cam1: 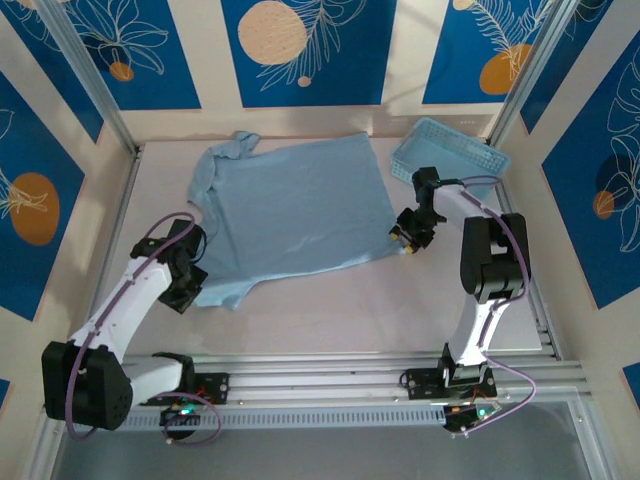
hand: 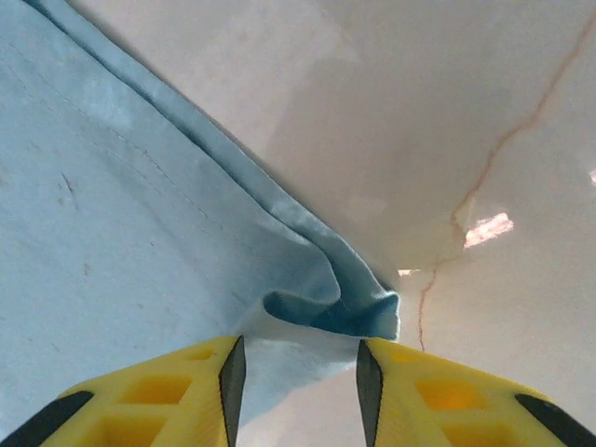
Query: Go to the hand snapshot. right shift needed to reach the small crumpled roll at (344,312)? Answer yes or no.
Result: Yes
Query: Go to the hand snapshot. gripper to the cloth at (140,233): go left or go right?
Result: Left
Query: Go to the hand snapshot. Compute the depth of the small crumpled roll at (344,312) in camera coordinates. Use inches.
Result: About 4.3 inches
